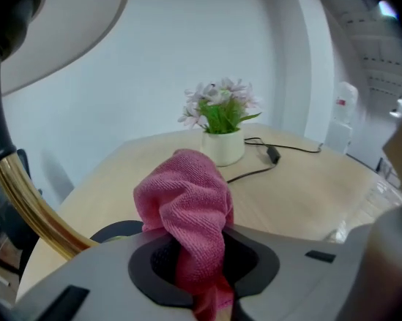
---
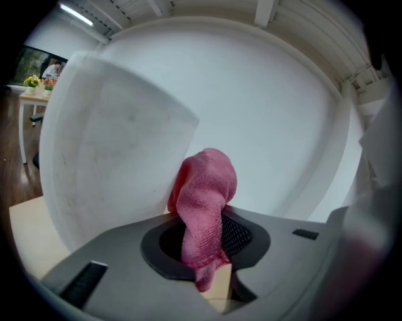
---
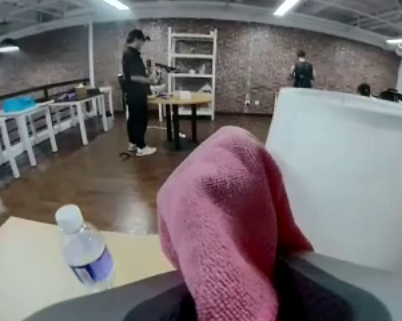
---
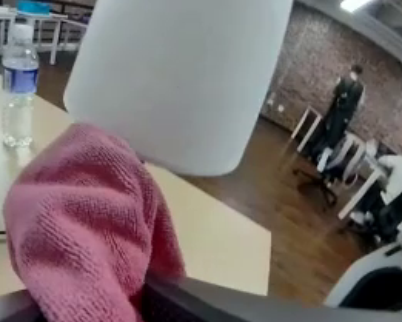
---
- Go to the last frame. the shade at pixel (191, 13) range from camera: 11.1 cm
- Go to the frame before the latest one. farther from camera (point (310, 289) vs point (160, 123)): point (160, 123)
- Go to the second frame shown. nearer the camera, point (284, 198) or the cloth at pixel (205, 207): the cloth at pixel (205, 207)
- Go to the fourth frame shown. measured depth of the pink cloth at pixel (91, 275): 6.4 cm
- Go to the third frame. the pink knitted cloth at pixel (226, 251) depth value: 7.6 cm
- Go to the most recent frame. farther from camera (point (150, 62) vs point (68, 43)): point (68, 43)
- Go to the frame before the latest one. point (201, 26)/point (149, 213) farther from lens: point (201, 26)
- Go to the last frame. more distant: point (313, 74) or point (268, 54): point (313, 74)
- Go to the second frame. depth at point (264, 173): 72.3 cm
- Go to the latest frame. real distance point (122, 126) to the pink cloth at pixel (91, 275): 8.6 cm
